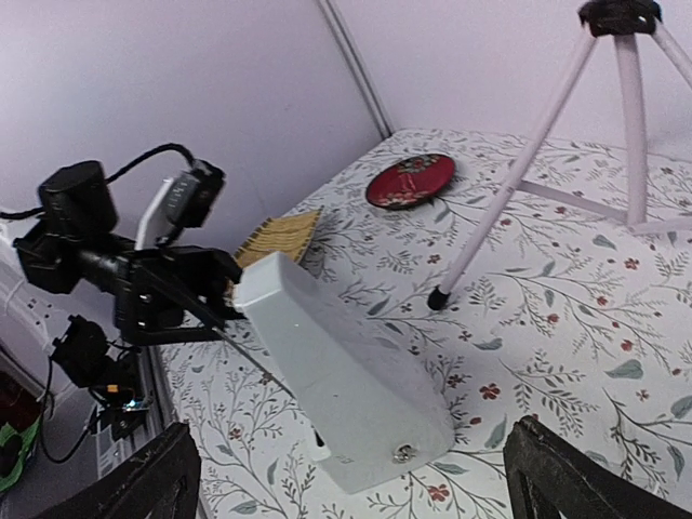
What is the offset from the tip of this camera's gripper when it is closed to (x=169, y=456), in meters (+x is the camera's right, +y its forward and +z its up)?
(-0.048, -0.015, 0.000)

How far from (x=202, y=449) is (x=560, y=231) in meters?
0.486

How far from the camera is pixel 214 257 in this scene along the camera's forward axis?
1.049 feet

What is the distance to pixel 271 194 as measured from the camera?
2.588 feet

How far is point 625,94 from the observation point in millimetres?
209

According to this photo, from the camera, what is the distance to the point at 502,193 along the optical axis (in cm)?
28.5

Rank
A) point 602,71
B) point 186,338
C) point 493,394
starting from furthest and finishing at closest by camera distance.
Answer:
point 602,71
point 493,394
point 186,338

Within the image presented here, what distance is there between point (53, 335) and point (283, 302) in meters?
0.453

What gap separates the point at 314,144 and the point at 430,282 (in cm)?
51.2

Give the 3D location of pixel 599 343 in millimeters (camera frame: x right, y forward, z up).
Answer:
(220, 264, -75)

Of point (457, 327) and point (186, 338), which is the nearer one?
point (186, 338)

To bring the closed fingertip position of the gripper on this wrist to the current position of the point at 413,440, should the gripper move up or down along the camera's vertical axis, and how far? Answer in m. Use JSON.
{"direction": "down", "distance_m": 0.080}

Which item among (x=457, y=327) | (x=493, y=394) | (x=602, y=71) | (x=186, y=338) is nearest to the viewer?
(x=186, y=338)

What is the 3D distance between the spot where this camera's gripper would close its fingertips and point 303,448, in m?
0.266

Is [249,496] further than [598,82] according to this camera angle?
No

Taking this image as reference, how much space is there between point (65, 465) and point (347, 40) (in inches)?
40.31

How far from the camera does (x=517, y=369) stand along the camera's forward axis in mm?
289

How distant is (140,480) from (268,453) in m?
0.305

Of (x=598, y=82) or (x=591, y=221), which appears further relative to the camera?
(x=598, y=82)

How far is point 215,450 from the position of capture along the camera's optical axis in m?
0.357

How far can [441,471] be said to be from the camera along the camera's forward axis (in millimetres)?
250

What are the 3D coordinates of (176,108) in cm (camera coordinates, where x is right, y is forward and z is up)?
(-33.2, 62.5, 28.9)

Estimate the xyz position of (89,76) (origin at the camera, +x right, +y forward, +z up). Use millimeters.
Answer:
(-479, 509, 335)

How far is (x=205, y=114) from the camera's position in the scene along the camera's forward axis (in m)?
0.659

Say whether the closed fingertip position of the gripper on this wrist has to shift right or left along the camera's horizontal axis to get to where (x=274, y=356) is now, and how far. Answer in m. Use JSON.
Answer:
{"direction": "left", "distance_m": 0.041}

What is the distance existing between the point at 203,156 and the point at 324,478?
62.4 cm

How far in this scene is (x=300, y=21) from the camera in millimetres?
694
